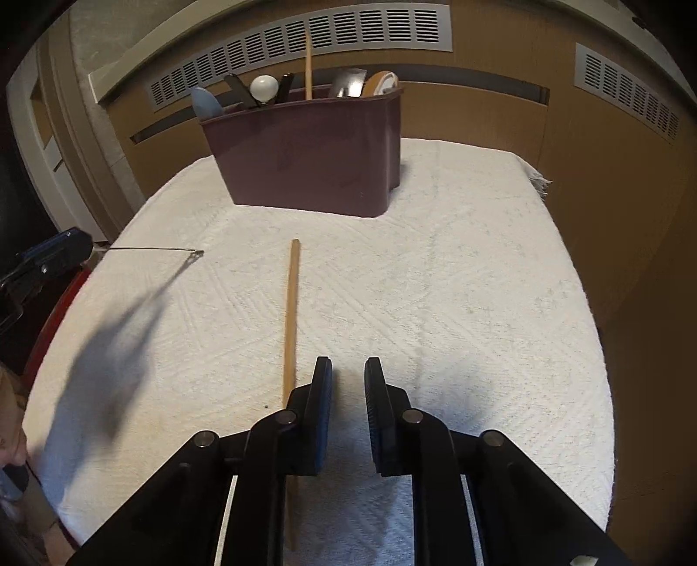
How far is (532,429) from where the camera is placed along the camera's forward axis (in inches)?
4.01

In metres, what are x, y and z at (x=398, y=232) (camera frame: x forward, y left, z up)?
(0.206, -0.041, 0.050)

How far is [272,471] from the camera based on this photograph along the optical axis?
0.055 metres

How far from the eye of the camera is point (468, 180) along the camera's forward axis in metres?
0.254

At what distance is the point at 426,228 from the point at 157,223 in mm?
330

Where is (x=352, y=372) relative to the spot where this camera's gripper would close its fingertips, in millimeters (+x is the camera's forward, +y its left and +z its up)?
(10, -2, -4)

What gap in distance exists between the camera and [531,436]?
100 millimetres

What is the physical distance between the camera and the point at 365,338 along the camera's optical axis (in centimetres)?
15.1

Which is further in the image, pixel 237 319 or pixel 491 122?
pixel 491 122

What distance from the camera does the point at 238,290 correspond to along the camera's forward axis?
186 mm

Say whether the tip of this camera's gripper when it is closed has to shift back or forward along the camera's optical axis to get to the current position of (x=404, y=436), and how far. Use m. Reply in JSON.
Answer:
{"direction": "back", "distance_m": 0.056}

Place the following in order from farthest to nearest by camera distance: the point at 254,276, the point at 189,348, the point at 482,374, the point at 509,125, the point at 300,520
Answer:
the point at 509,125 → the point at 254,276 → the point at 189,348 → the point at 482,374 → the point at 300,520

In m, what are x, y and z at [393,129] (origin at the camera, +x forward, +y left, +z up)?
(0.186, -0.037, 0.134)

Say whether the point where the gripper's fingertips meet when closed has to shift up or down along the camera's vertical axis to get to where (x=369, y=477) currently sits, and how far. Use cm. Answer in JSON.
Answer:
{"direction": "down", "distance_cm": 4.7}

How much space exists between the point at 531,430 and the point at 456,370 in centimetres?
5.6

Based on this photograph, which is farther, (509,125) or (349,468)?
(509,125)

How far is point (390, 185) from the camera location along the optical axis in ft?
0.776

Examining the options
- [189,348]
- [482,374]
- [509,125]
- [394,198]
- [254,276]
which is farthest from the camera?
[509,125]

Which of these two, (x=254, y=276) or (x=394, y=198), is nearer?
(x=254, y=276)

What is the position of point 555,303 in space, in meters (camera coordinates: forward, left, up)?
(0.146, -0.146, -0.006)

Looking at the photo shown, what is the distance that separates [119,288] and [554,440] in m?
0.388

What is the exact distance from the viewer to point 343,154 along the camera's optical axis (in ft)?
0.596

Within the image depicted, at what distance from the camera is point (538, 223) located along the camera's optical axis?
200 mm

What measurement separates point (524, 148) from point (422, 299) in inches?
13.97

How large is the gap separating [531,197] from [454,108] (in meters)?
0.185

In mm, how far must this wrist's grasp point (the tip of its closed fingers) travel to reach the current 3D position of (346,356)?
16

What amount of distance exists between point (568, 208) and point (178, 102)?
77.7 cm
